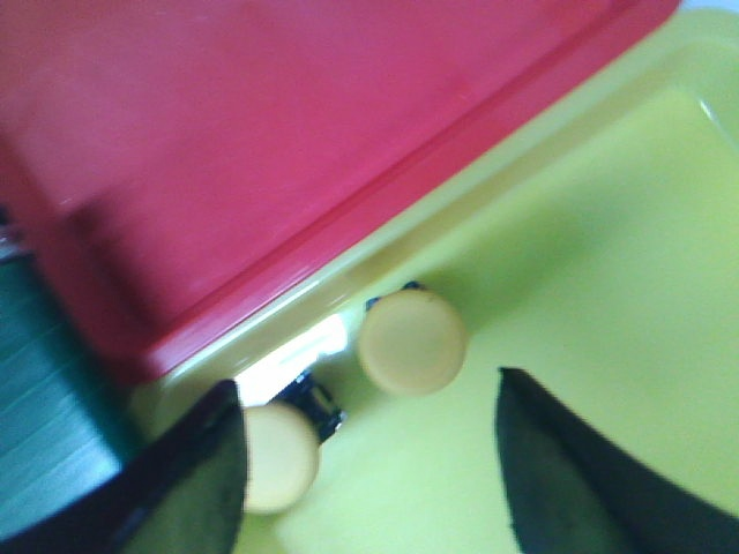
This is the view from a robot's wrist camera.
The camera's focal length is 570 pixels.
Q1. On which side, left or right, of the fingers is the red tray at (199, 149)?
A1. The answer is left.

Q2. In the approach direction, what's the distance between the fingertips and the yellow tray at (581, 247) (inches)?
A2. It's 6.3 in.

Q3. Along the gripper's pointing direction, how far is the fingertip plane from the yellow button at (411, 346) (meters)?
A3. 0.081 m or so.

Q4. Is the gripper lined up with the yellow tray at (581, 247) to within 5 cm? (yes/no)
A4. No

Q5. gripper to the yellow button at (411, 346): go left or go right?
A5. Going by the photo, right.

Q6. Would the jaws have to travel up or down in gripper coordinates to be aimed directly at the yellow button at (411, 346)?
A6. Shift down.

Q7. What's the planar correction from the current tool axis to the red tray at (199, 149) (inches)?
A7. It's 3.5 in to the left and 0.9 in up in the gripper's frame.

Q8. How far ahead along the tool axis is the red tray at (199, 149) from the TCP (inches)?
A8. 7.6 in.

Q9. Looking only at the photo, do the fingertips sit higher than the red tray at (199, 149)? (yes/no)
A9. No.

